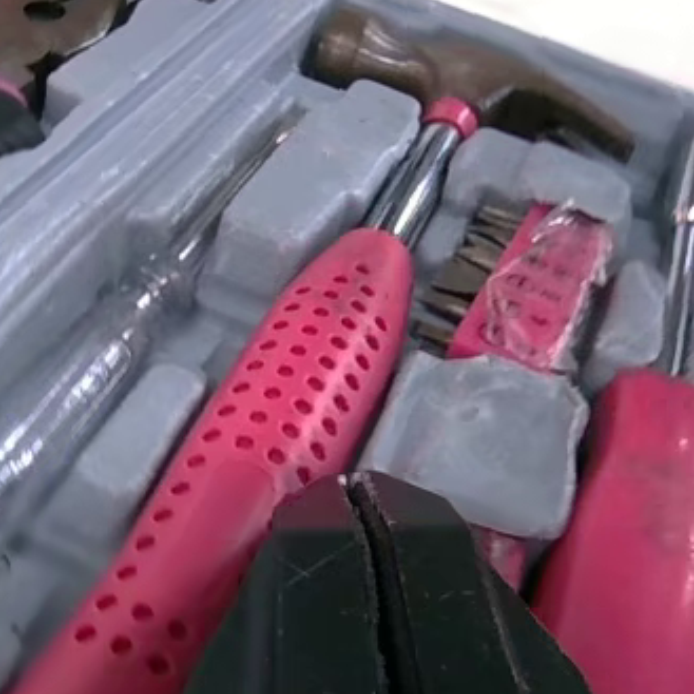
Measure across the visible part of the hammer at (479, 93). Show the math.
Physical size: about 7.3 cm
Edge pixels: (313, 46), (631, 137)
Size in pixels = sqrt((631 - 313)^2 + (137 - 46)^2) = 331 px
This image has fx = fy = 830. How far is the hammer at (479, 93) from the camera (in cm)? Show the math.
Distance = focal length * physical size / size in pixels = 830 * 7.3 / 331 = 18.3 cm
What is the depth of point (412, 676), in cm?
6.1
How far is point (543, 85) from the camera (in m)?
0.185
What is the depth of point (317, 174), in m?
0.152
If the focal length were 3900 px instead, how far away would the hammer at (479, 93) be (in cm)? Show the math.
Distance = focal length * physical size / size in pixels = 3900 * 7.3 / 331 = 86.0 cm
